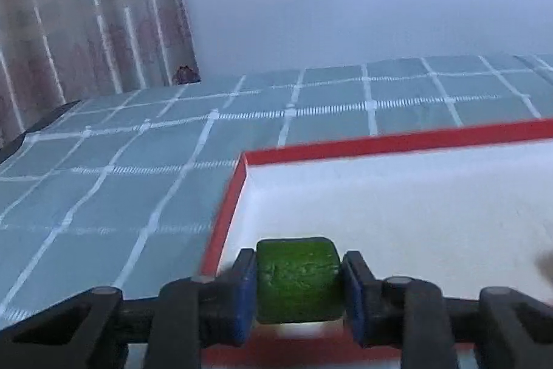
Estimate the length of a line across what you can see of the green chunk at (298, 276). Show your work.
True size ≈ 2.9 cm
Edges: (297, 238), (301, 323)
Apparent size = √((301 - 297)² + (323 - 238)²) = 85 px
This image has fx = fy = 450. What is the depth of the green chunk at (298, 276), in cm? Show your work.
Depth = focal length · true size / apparent size = 450 · 2.9 / 85 = 15.4 cm
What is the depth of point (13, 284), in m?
0.285
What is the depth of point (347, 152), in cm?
36.2
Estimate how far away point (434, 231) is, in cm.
29.3
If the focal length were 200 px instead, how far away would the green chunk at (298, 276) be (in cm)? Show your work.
Depth = focal length · true size / apparent size = 200 · 2.9 / 85 = 6.8 cm
